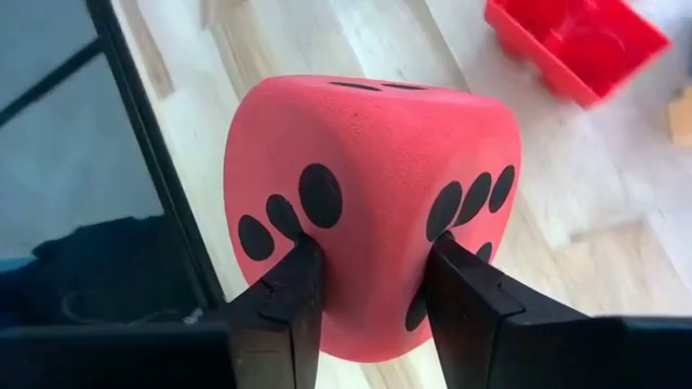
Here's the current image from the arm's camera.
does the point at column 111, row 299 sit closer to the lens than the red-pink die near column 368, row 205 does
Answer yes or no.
no

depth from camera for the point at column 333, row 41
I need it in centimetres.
20.5 centimetres

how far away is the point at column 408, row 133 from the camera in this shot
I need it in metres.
0.081 metres

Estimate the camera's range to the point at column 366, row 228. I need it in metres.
0.083 metres

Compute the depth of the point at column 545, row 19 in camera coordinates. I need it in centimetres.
14.2 centimetres

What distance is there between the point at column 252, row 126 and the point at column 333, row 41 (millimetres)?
125 millimetres

